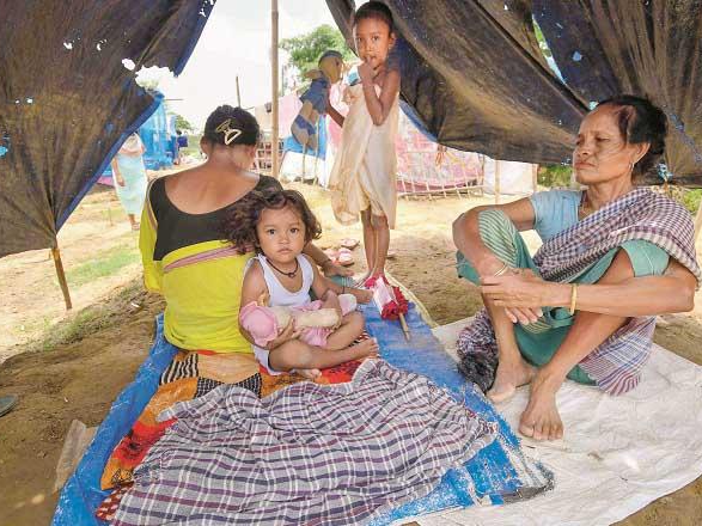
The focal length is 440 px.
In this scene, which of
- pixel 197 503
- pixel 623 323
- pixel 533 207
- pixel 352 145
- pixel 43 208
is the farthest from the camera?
pixel 352 145

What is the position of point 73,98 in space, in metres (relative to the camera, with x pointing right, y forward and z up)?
(-1.46, 2.39, 0.87)

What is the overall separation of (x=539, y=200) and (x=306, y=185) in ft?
27.2

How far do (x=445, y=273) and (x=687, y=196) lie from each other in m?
5.14

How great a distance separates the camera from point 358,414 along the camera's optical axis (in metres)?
1.60

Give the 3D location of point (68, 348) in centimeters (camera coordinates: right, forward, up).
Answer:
(-175, 283, -53)

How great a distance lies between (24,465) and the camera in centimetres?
174

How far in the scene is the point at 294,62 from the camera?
1964 cm

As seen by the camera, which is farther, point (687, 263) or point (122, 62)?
point (122, 62)

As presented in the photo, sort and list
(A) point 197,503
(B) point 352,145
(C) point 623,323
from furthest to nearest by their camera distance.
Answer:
(B) point 352,145, (C) point 623,323, (A) point 197,503

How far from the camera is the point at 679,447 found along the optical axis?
1575 millimetres

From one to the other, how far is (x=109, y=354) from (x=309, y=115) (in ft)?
6.77

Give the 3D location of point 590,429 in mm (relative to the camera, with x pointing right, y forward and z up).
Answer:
(925, 1675, -645)

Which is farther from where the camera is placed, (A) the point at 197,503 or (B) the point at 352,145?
(B) the point at 352,145

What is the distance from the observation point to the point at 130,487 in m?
1.41

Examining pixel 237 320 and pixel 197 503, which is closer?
pixel 197 503

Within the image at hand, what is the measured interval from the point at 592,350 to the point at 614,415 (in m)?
0.29

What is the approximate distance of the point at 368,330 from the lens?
252 centimetres

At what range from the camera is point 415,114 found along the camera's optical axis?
12.5 ft

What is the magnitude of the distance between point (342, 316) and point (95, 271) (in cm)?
359

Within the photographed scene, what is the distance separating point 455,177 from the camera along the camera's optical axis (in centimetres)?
844

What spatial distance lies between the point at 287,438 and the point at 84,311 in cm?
282

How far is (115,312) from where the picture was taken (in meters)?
3.44
